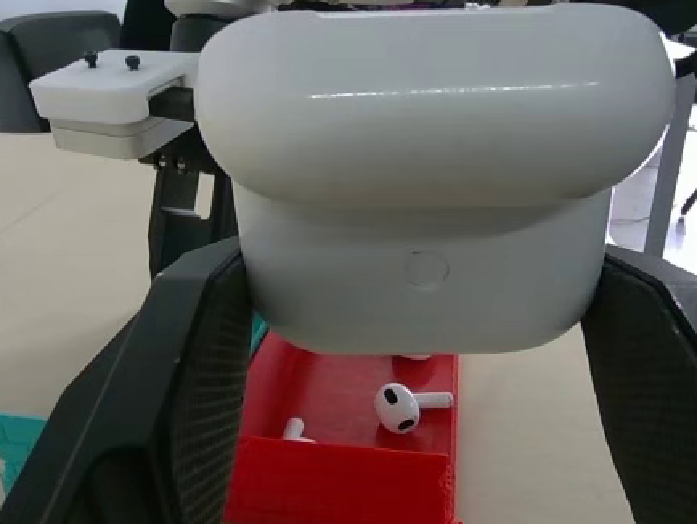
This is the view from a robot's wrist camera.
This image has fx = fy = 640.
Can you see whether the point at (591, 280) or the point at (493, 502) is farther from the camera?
The point at (493, 502)
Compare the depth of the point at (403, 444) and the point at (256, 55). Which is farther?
The point at (403, 444)
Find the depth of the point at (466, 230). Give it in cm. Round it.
About 8 cm
